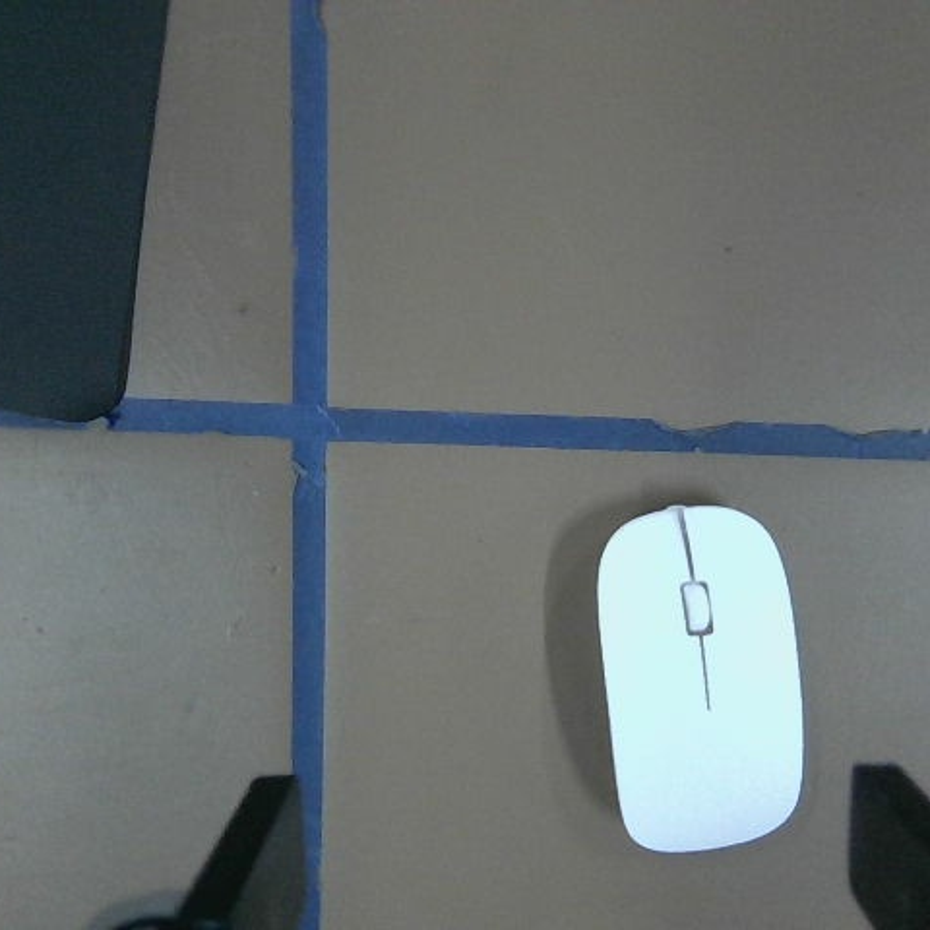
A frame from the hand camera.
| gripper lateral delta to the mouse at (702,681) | right by 4.5 centimetres |
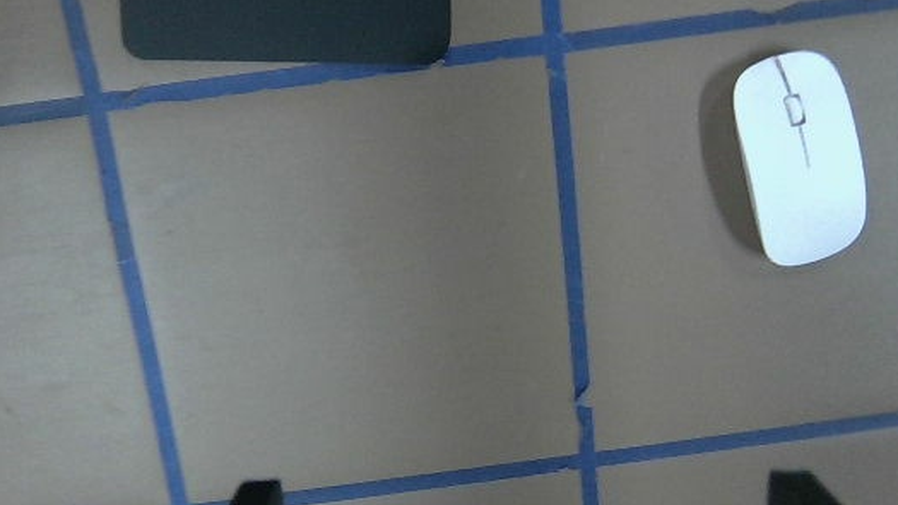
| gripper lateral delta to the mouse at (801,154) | right by 15.7 centimetres |
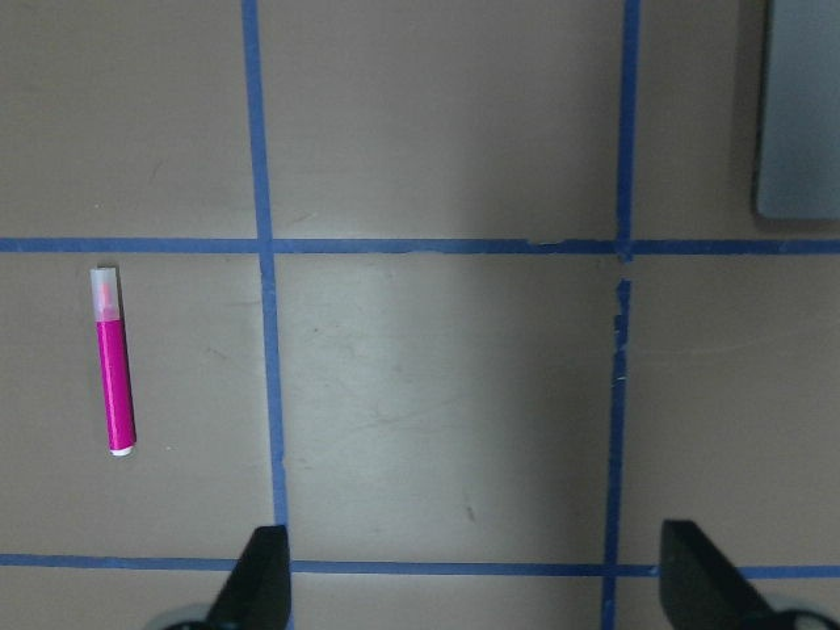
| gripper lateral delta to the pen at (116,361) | left by 22.8 centimetres |
